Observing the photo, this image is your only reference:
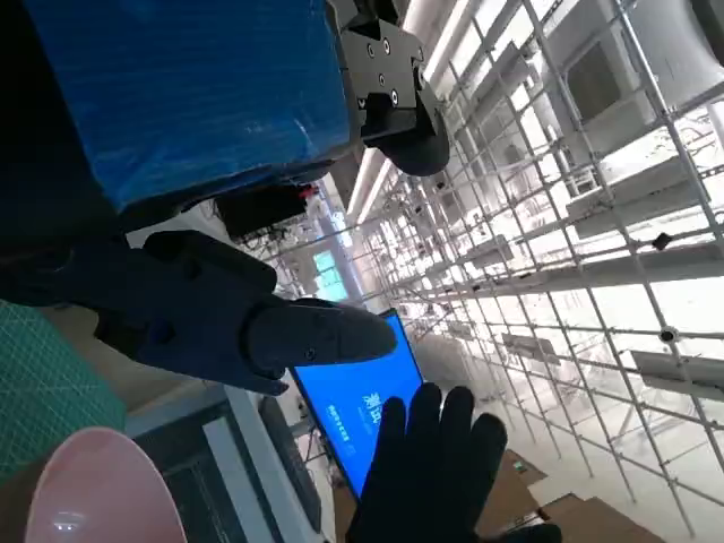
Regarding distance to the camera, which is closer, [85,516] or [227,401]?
[85,516]

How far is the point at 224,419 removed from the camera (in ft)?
3.41

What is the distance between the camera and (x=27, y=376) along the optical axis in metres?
0.41

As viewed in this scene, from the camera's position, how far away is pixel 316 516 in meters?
1.20

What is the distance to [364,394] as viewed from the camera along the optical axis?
1247 millimetres

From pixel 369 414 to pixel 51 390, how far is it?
922mm

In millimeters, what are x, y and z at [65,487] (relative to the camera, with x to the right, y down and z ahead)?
(-215, 155, 319)

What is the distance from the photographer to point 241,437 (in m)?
1.05

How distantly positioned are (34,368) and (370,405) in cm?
93.7

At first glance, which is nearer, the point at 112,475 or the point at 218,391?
the point at 112,475

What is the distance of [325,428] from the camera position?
4.008 ft

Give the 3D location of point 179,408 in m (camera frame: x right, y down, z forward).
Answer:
(-0.466, 0.346, 1.136)

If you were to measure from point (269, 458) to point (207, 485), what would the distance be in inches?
9.92

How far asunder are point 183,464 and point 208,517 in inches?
6.37

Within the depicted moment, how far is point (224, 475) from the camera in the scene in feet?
3.35

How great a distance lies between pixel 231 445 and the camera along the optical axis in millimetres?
1031

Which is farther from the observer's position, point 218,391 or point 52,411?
point 218,391

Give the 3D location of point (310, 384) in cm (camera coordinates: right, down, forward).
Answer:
(-13.6, 29.8, 120.7)

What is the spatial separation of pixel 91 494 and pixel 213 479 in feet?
3.01

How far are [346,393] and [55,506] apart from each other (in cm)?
95.1

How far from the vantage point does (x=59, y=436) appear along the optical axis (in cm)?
42.5
